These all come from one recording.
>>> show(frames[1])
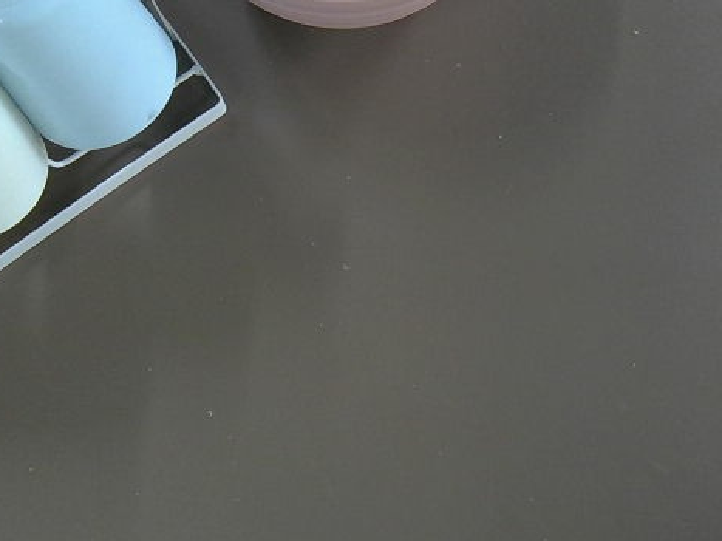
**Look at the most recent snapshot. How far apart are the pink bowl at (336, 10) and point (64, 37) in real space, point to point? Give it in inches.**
~4.8 inches

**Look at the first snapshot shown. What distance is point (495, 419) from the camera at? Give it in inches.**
Estimated at 15.3 inches.

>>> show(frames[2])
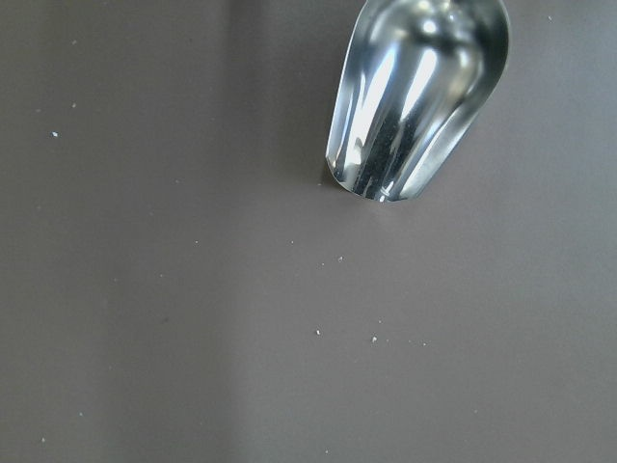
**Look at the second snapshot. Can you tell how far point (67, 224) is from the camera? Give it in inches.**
Point (67, 224) sits about 12.0 inches away.

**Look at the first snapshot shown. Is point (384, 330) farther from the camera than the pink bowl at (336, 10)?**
Yep

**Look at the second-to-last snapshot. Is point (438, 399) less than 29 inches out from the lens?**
Yep

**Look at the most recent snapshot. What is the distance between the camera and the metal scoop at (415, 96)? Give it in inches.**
It's about 11.5 inches away.

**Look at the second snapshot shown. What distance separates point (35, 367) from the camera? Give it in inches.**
Maybe 12.1 inches.

